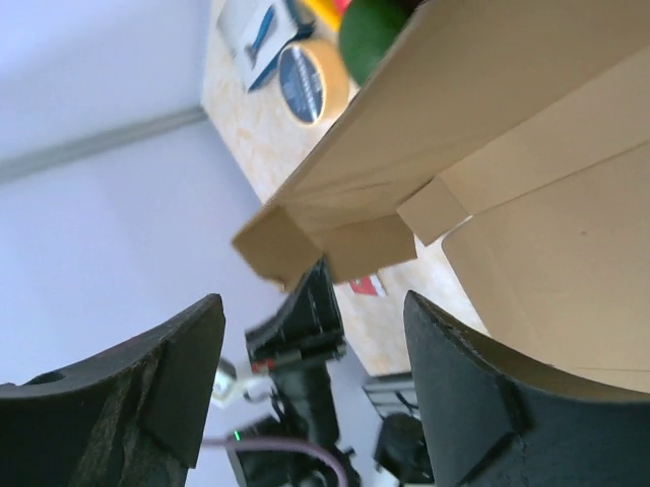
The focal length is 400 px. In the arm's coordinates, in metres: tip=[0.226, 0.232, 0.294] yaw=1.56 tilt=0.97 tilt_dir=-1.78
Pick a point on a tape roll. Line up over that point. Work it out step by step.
Tape roll: pixel (315, 81)
Where the gripper would land: (645, 130)
Error right in the picture: about -0.325 m
Error up in the picture: about -0.048 m (measured in the arm's xy plane; from this camera angle, the point appears above the landing spot)
Picture right, in the arm's axes = (cos(yaw), sin(yaw)) = (cos(1.56), sin(1.56)) = (0.011, 1.000)
Picture up, in the arm's axes = (-sin(yaw), cos(yaw)) = (-1.000, 0.011)
Move = error right * picture right + error up * picture up = -0.325 * (0.011, 1.000) + (-0.048) * (-1.000, 0.011) = (0.044, -0.326) m
New position = tip + move = (0.226, 0.232) + (0.044, -0.326) = (0.270, -0.094) m
Length of the move = sqrt(0.044^2 + (-0.326)^2) = 0.329 m
Already lined up (within 0.02 m)? 0.329 >= 0.02, so no
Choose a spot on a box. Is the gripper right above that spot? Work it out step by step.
Box: pixel (474, 178)
Where the gripper would land: (645, 130)
Error right in the picture: about -0.114 m
Error up in the picture: about -0.093 m
Picture right, in the arm's axes = (cos(yaw), sin(yaw)) = (cos(1.56), sin(1.56)) = (0.011, 1.000)
Picture up, in the arm's axes = (-sin(yaw), cos(yaw)) = (-1.000, 0.011)
Move = error right * picture right + error up * picture up = -0.114 * (0.011, 1.000) + (-0.093) * (-1.000, 0.011) = (0.092, -0.115) m
New position = tip + move = (0.226, 0.232) + (0.092, -0.115) = (0.318, 0.117) m
Length of the move = sqrt(0.092^2 + (-0.115)^2) = 0.147 m
Lined up (within 0.02 m)? 0.147 >= 0.02, so no
